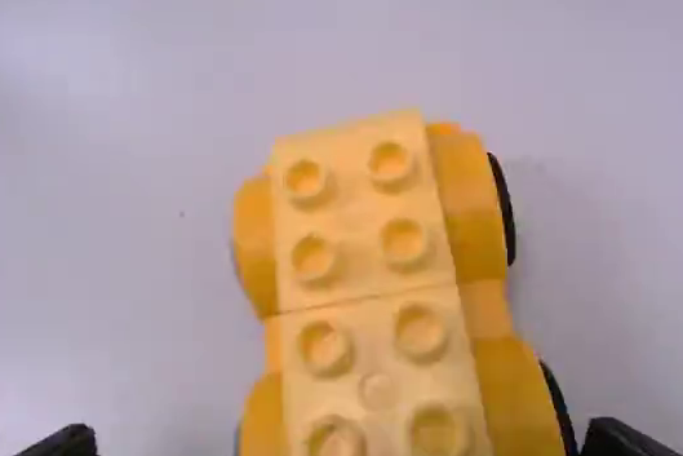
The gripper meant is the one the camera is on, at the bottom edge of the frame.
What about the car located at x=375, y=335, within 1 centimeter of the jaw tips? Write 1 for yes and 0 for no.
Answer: 0
